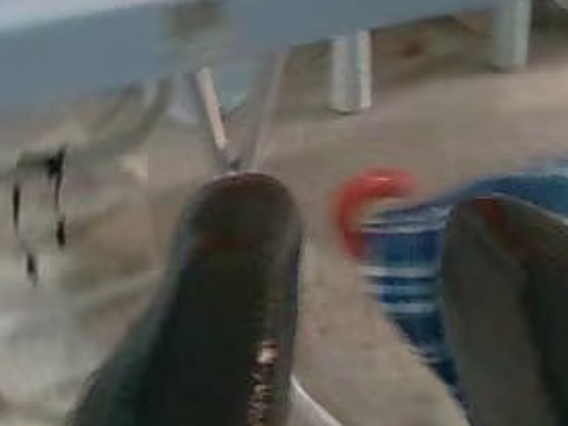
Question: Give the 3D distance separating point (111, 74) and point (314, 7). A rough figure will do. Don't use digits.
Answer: twelve centimetres

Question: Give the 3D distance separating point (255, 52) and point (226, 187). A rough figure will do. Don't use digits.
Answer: thirty-five centimetres

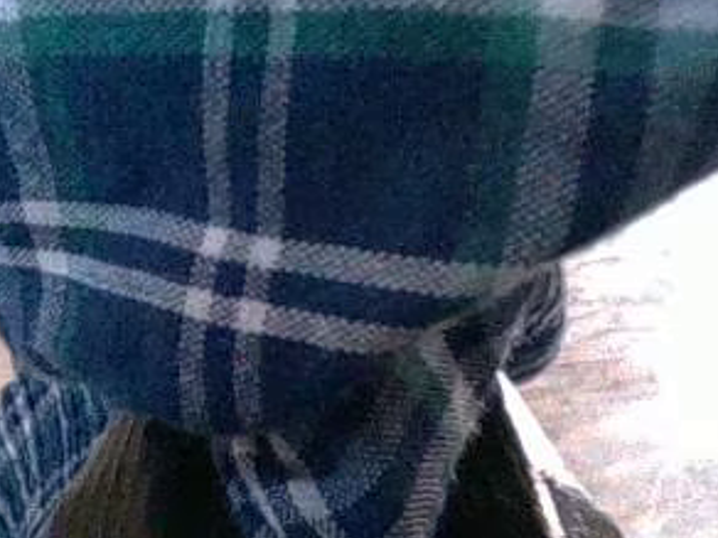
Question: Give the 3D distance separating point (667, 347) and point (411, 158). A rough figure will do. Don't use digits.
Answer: one hundred thirty-three centimetres

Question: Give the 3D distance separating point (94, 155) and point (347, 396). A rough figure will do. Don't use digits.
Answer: two centimetres

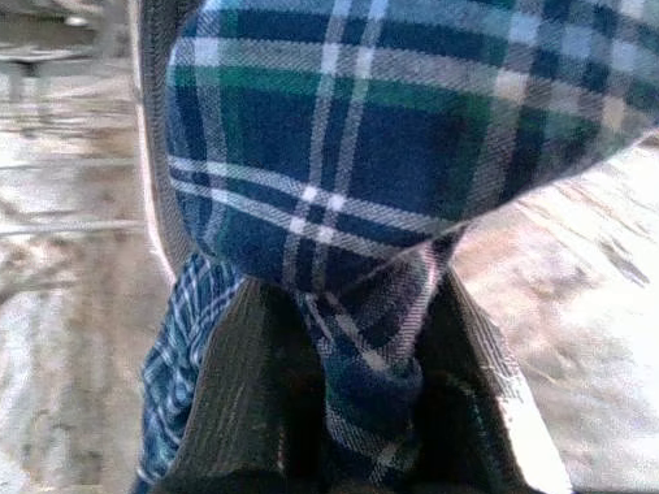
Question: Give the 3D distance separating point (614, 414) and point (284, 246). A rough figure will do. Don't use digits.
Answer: one hundred twenty-two centimetres

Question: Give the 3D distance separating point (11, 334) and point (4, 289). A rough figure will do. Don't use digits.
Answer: twelve centimetres

